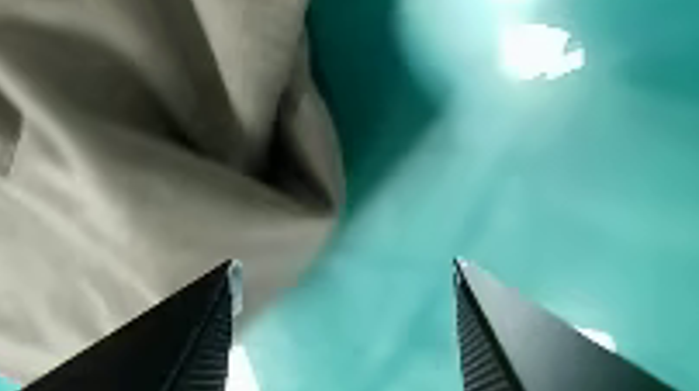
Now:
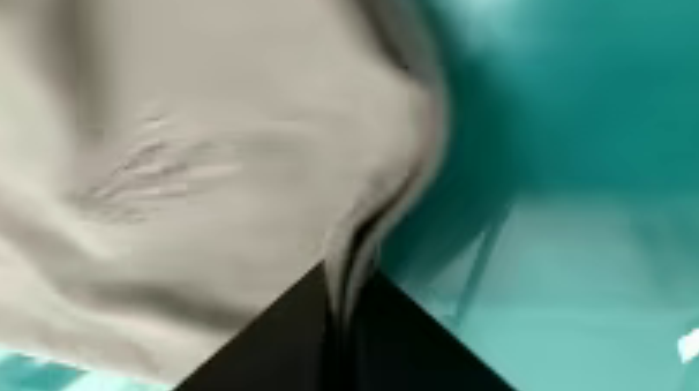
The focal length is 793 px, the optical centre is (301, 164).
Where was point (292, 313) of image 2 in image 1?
on the gripper
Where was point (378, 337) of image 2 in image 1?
on the gripper
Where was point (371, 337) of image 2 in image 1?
on the gripper
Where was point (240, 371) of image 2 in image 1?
on the gripper
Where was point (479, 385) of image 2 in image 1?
on the gripper
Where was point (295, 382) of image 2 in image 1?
on the gripper
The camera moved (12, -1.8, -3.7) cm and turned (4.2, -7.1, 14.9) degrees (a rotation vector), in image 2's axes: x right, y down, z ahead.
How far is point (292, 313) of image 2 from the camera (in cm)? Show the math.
In image 1: it moves with the camera, so can't triangulate
Estimated depth ≈ 13.6 cm
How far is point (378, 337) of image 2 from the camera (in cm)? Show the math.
In image 1: it moves with the camera, so can't triangulate
Estimated depth ≈ 12.6 cm
